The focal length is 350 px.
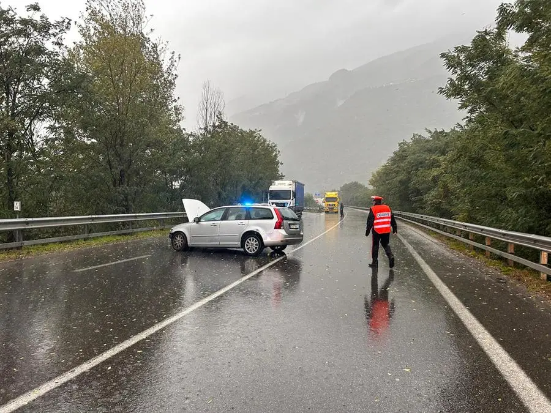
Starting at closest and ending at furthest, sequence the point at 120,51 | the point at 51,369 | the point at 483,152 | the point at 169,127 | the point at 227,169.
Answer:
the point at 51,369 < the point at 483,152 < the point at 120,51 < the point at 169,127 < the point at 227,169

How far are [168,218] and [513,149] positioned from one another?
18.8 meters

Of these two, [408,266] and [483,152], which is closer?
[408,266]

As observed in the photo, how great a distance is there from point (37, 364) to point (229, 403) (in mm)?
2192

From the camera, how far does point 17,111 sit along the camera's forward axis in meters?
14.0

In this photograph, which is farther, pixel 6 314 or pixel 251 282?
pixel 251 282

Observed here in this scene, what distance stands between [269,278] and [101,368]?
4619mm

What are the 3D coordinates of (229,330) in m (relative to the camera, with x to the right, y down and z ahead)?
(-0.61, 1.63, 4.60)

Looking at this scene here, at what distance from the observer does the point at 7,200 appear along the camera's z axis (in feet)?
45.1

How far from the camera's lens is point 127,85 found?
781 inches

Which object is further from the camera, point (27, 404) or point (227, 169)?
point (227, 169)

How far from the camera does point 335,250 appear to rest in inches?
499

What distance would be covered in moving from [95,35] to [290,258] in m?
18.3

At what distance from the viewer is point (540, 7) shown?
335 inches

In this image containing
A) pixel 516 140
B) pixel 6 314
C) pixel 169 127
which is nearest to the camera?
pixel 6 314

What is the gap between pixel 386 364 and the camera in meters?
3.66

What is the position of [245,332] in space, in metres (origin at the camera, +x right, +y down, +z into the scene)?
(-0.39, 1.63, 4.52)

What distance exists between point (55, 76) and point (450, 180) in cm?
1903

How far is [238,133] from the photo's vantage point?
4394cm

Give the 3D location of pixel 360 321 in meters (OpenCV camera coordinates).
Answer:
(1.22, 1.65, 5.02)

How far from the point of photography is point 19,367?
11.7 ft

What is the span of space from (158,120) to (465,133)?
17404 millimetres

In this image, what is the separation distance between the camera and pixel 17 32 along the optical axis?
45.2 feet
